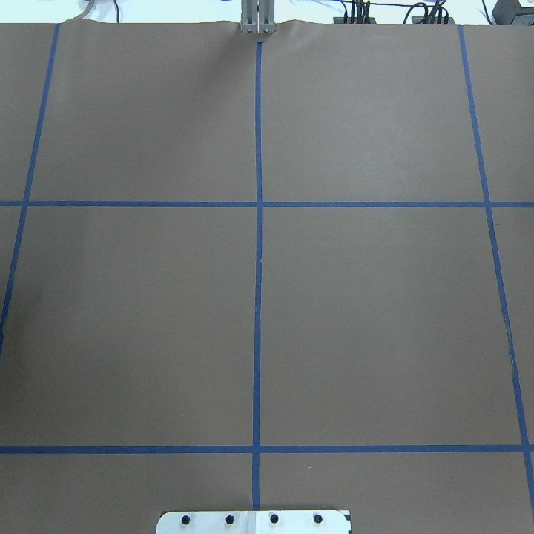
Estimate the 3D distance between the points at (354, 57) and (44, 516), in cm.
94.6
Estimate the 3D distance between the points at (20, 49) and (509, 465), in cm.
113.5
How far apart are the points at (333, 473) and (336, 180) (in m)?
0.484
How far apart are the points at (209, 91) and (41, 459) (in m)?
0.689
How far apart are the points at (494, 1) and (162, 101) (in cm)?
80.7
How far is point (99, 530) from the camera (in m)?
0.715
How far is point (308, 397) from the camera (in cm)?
78.9
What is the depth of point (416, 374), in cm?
79.9
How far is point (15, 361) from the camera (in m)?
0.797
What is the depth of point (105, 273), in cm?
85.4
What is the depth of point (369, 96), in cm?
98.3
